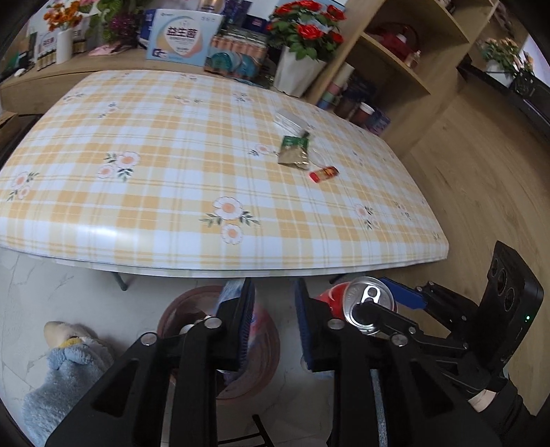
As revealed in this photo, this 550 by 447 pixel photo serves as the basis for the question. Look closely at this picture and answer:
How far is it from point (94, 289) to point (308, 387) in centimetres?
81.0

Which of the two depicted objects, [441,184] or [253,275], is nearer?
[253,275]

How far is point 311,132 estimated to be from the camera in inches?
20.66

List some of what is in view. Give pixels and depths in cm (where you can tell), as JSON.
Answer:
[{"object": "checked bench", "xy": [169, 170], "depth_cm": 27.2}, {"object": "small red packet", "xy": [324, 174], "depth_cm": 41.1}, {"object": "clear wrapper", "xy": [288, 118]}, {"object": "crumpled green wrapper", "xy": [295, 151], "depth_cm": 38.3}]

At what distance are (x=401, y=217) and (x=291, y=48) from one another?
611mm

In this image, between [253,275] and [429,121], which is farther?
[429,121]

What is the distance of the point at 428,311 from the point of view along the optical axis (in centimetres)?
16.4

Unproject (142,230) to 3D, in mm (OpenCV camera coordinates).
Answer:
(-150, 7, 210)

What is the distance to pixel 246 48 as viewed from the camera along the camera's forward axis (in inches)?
21.44

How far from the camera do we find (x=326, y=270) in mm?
313

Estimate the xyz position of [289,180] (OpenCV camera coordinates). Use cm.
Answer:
(2.5, -7.5, 36.4)

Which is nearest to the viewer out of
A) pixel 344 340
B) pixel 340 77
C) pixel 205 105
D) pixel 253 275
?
pixel 344 340

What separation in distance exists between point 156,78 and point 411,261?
0.803 meters

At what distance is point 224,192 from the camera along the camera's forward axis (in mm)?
290

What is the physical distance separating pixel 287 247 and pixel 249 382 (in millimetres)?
371

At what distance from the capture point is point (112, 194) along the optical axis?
0.214 m

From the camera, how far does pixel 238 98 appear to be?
0.485 meters

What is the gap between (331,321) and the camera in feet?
0.259
